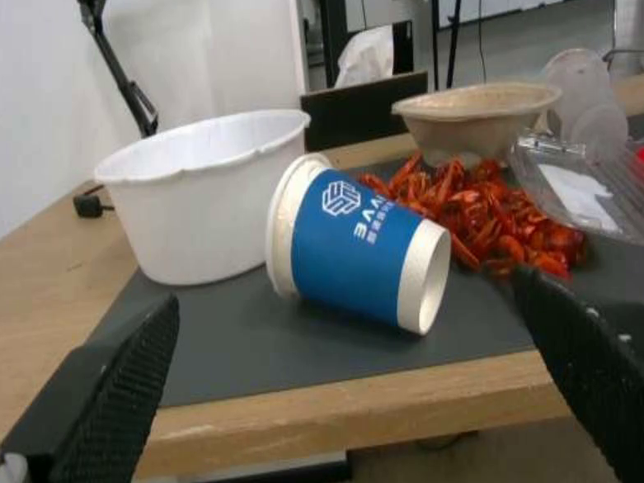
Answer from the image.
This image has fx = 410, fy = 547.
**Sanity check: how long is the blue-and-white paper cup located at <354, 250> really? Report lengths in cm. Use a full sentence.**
The physical length of the blue-and-white paper cup located at <354, 250> comes to roughly 13.1 cm.

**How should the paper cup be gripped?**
Grip it gently around its sides, since thin paper walls can crush easily.

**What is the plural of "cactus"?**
It can be either "cacti" or "cactuses".

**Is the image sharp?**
No, it looks somewhat soft and grainy, though the main objects are still clear.

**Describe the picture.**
A blue and white paper cup appears tilted between two dark gripper fingers over a table with a white tub, a pale bowl, clear plastic containers and a pile of red crayfish or their shells.

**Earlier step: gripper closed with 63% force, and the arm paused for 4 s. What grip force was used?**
The gripper closed with 63% force.

